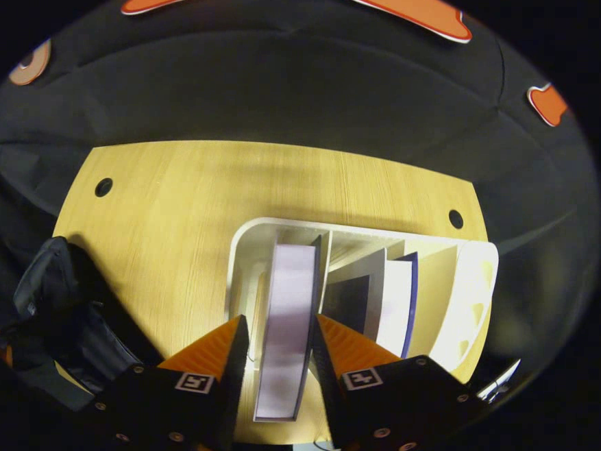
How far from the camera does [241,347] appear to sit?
0.357 feet

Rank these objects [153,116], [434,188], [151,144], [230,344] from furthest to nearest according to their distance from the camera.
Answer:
1. [434,188]
2. [151,144]
3. [153,116]
4. [230,344]

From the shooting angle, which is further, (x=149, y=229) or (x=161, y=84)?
(x=149, y=229)

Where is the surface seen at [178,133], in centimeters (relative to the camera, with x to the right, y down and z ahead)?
(-24.5, -22.0, 36.6)

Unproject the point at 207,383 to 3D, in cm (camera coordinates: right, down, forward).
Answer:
(-3.1, 6.7, 5.6)

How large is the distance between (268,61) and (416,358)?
31.6cm

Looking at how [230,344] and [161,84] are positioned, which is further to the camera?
[161,84]

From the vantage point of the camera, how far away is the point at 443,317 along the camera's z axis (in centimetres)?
19.9

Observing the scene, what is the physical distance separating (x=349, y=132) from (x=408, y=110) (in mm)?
121

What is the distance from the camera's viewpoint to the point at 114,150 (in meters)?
0.375

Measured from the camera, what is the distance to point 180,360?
0.073 meters

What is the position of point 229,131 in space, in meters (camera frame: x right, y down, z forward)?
(-0.129, -0.205, 0.369)

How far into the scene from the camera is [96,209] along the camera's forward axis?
32.2 centimetres

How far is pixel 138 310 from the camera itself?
28.0 centimetres

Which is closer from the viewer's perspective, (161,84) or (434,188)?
(161,84)

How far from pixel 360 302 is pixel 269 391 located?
103 millimetres

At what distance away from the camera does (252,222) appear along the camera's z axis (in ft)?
0.588

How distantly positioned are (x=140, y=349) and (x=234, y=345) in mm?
298

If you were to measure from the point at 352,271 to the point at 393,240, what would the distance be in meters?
0.055

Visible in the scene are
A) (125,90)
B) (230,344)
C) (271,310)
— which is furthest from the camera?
(125,90)

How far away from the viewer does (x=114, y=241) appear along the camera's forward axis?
1.020ft

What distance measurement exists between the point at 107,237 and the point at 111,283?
0.107 m

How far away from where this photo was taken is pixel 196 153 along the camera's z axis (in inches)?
15.91
